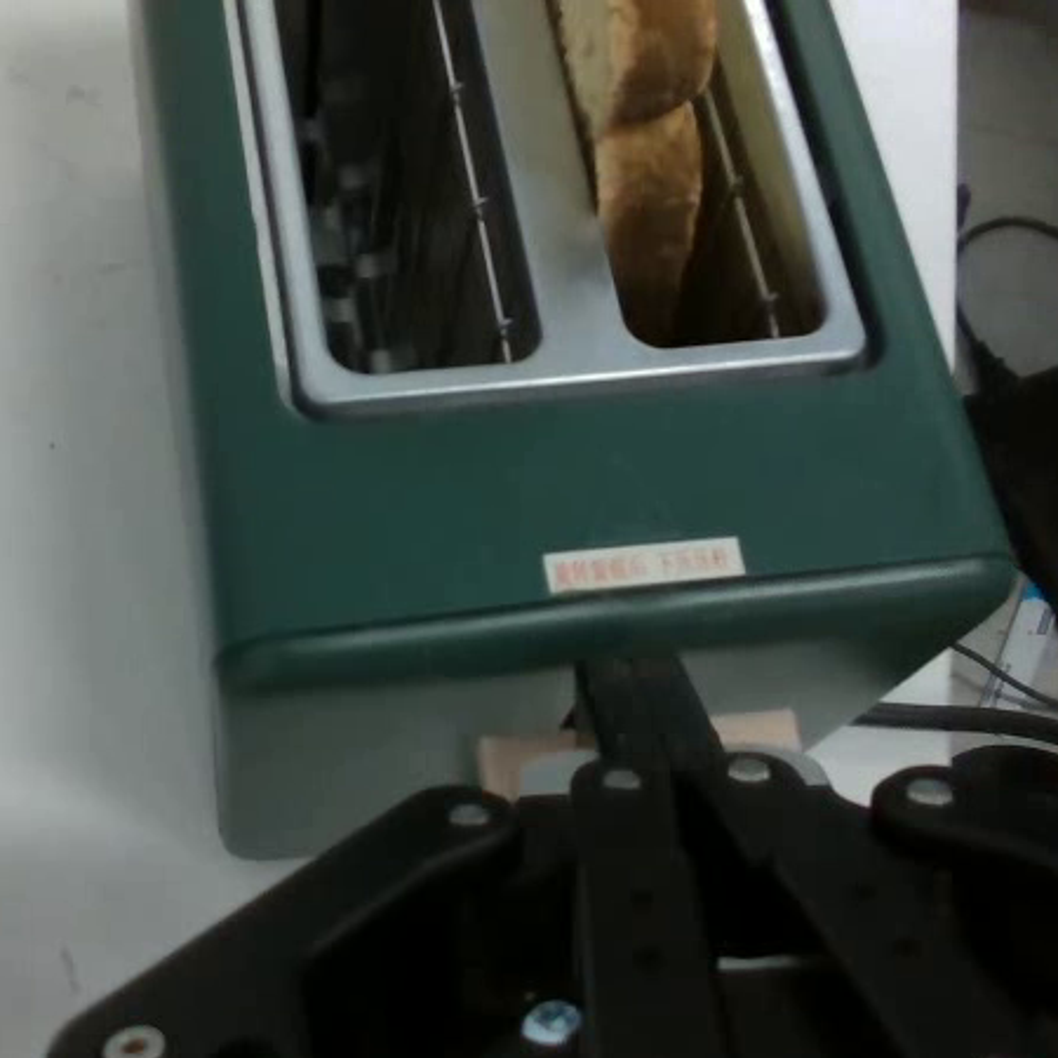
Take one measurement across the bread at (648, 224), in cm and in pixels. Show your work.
Actual span ≈ 1.5 cm
Edge pixels: (603, 224), (694, 224)
Apparent span = 694 - 603 = 91 px
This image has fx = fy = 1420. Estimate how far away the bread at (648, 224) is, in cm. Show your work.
Depth = focal length · actual span / apparent span = 1420 · 1.5 / 91 = 23.4 cm
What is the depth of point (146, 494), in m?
0.38
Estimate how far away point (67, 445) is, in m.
0.38
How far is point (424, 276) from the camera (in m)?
0.31
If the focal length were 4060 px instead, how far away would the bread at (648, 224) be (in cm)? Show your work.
Depth = focal length · actual span / apparent span = 4060 · 1.5 / 91 = 66.9 cm
